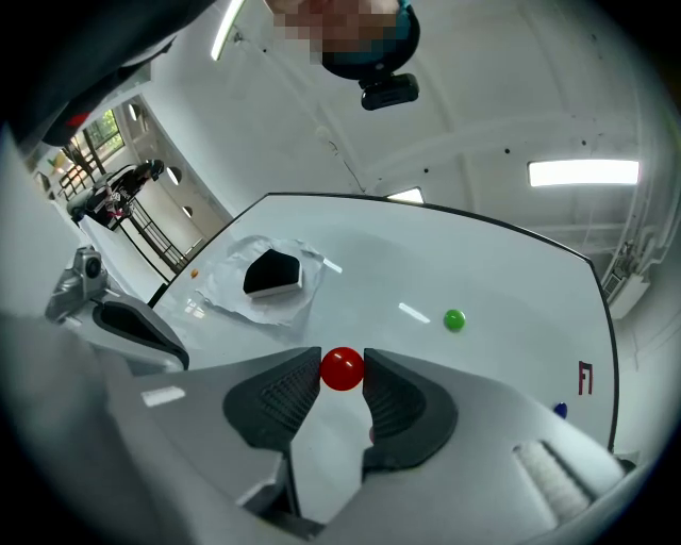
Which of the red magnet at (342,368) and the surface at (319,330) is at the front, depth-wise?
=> red magnet at (342,368)
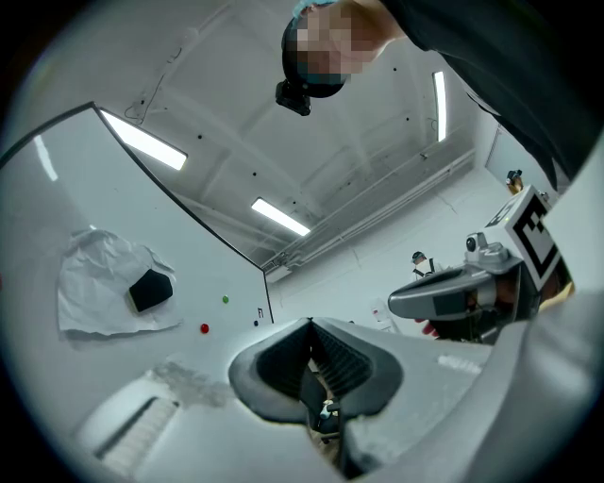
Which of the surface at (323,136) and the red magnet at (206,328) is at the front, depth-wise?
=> red magnet at (206,328)
